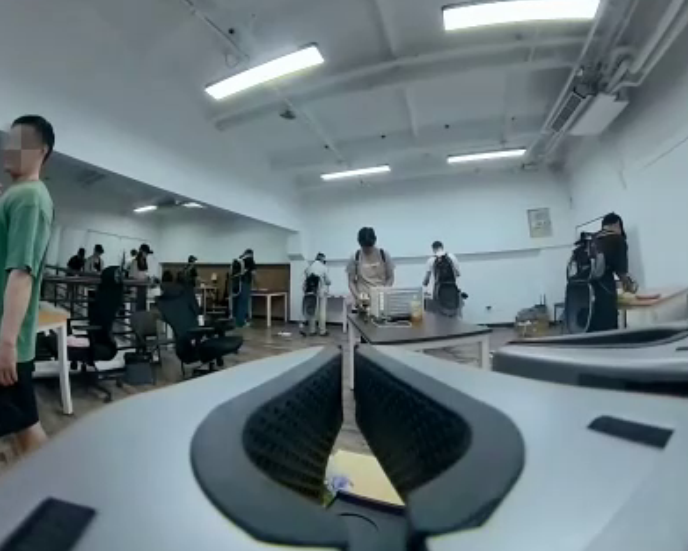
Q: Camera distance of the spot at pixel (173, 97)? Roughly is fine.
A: That's 263 cm.
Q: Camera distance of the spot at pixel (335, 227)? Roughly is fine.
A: That's 557 cm.
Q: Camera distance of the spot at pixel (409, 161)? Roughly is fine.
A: That's 461 cm.
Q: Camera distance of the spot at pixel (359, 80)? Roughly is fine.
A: That's 258 cm.
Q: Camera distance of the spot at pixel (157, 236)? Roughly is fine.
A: That's 536 cm.
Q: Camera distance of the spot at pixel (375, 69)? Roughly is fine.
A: That's 237 cm.
